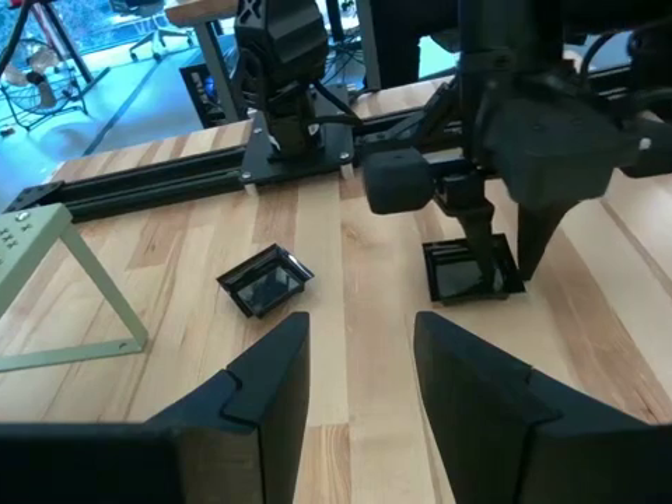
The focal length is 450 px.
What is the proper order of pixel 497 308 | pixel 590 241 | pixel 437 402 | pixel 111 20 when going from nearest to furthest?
pixel 437 402 → pixel 497 308 → pixel 590 241 → pixel 111 20

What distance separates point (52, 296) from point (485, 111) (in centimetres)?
42.3

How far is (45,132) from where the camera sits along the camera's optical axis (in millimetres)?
3388

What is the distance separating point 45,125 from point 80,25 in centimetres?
94.4

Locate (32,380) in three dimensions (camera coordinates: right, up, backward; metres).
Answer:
(-0.246, -0.104, -0.356)

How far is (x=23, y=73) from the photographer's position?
3428 millimetres

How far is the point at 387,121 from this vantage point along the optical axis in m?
0.518

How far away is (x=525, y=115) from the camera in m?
0.240

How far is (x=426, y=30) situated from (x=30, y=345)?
5.888 ft

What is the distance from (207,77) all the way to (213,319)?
80.94 inches

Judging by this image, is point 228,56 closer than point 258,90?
No

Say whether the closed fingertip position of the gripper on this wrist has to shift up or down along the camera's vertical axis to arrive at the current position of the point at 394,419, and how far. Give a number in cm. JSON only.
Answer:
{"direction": "down", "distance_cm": 8.0}

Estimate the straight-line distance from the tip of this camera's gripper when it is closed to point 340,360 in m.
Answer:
0.208

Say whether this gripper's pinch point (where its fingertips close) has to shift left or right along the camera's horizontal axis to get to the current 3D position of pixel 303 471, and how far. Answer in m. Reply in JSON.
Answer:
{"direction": "left", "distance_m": 0.026}

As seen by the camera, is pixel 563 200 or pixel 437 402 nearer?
pixel 437 402

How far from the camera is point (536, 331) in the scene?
297 mm

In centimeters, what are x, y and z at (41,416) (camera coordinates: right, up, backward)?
(-21.9, -12.2, -32.6)

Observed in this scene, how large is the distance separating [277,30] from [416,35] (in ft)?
5.190

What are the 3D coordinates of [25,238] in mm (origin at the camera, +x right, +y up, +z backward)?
(-179, 8, -255)

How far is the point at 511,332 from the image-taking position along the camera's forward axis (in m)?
0.300

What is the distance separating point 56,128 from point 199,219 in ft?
11.938

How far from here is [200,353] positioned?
34.1 centimetres

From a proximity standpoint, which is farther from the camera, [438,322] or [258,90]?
[258,90]

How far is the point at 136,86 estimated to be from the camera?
362.5 cm

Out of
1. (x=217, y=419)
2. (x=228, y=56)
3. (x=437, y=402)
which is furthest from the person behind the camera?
(x=228, y=56)

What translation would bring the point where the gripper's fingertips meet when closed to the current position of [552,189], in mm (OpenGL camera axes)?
(98, 50, -113)

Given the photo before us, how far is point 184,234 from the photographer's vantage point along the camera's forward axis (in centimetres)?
46.8
